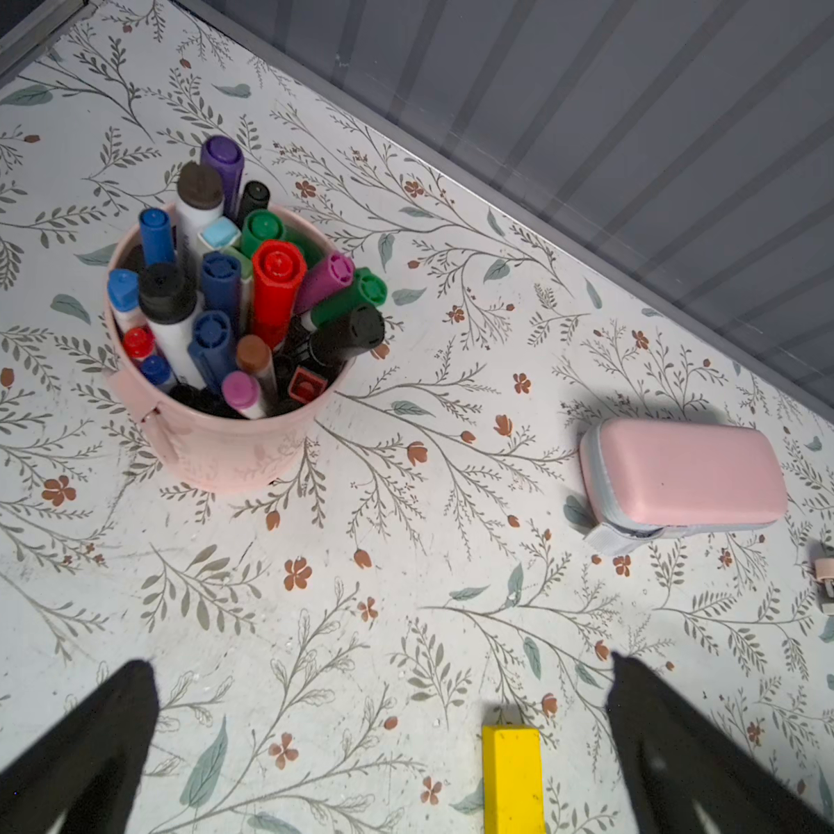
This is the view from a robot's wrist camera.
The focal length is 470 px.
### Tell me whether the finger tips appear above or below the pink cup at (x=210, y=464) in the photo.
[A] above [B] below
[B] below

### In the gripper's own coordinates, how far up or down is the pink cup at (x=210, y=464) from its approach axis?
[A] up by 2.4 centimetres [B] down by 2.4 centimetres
[B] down by 2.4 centimetres

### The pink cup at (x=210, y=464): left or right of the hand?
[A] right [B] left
[B] left

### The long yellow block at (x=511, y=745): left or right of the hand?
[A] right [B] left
[A] right

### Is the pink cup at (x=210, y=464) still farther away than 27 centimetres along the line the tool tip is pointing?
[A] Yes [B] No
[B] No

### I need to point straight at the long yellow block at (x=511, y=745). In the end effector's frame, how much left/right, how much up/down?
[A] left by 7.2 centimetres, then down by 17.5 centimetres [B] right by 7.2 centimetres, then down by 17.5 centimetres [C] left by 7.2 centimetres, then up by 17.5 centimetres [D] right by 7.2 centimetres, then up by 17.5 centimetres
[B] right by 7.2 centimetres, then down by 17.5 centimetres

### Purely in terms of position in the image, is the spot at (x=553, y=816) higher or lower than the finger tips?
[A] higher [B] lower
[B] lower

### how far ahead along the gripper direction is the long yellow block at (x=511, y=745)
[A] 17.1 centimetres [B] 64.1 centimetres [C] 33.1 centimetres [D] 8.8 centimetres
[D] 8.8 centimetres

